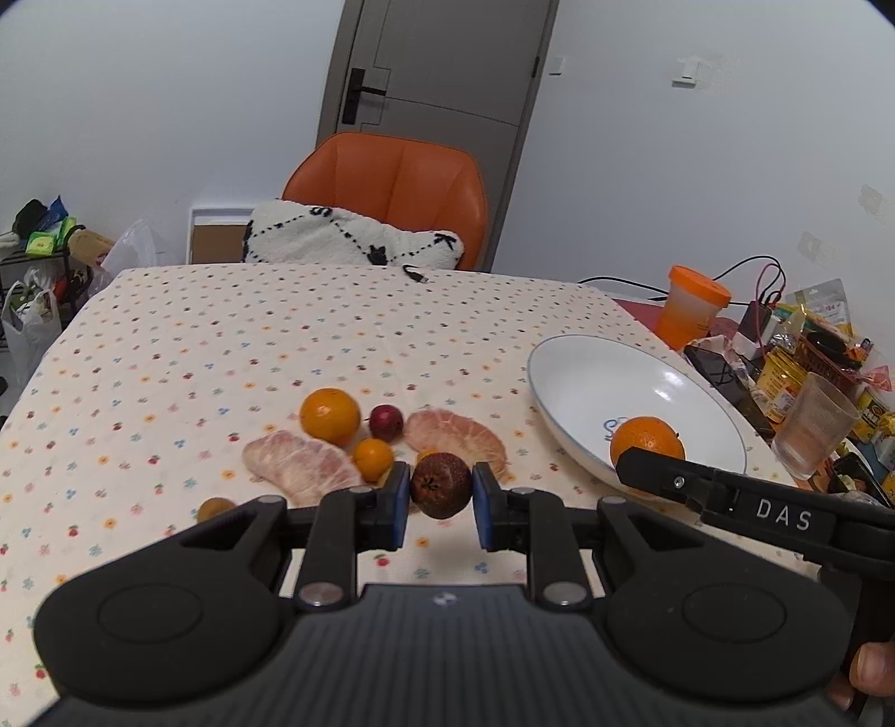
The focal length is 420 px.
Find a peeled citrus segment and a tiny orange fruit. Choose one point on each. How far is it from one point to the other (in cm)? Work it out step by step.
Peeled citrus segment: at (439, 430), depth ≈ 26.9 cm
Tiny orange fruit: at (328, 415), depth ≈ 23.9 cm
Difference in the image plane ≈ 6.7 cm
Depth difference = 26.9 − 23.9 = 3.0 cm
Total distance = √(difference in the image plane² + depth difference²) = √(6.7² + 3.0²) = 7.3 cm
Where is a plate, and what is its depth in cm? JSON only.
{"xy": [588, 382], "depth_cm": 36.8}
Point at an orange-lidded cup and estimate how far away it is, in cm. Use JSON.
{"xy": [694, 301], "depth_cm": 49.6}
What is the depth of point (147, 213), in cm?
128.2
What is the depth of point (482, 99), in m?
1.483
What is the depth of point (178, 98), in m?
1.078
